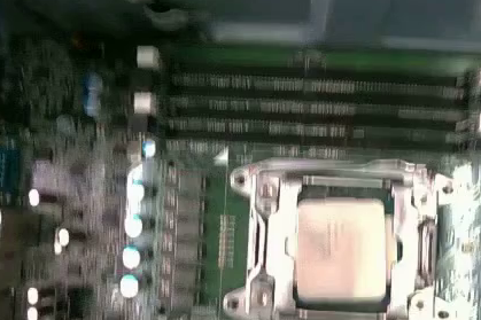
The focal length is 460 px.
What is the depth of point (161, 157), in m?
0.207
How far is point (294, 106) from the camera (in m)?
0.207
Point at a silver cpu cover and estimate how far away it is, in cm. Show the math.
Position in the image: (342, 255)
Edges: (248, 245), (435, 248)
Apparent size = √((435 − 248)² + (248 − 245)²) = 187 px
Real size ≈ 8.2 cm
Depth = focal length × real size / apparent size = 460 × 8.2 / 187 = 20.2 cm
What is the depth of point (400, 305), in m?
0.197
